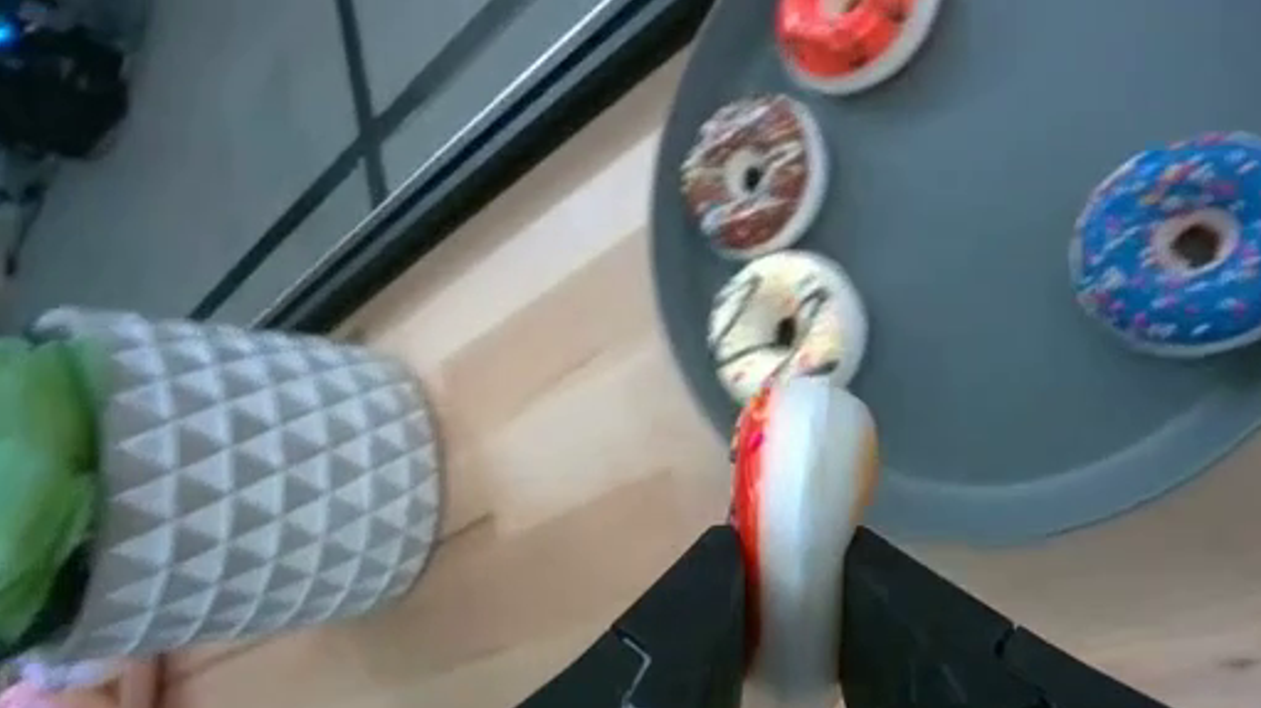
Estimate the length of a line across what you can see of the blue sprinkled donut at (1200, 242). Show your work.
True size ≈ 4.8 cm
Edges: (1200, 136), (1200, 356)
Size in the image = 356 - 136 = 220 px
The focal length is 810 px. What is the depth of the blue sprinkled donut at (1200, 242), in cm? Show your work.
Depth = focal length · true size / size in the image = 810 · 4.8 / 220 = 17.7 cm
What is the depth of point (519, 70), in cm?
163.0
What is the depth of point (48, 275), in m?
3.297
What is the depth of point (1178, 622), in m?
0.190
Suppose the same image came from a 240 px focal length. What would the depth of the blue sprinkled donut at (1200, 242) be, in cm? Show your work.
Depth = focal length · true size / size in the image = 240 · 4.8 / 220 = 5.2 cm
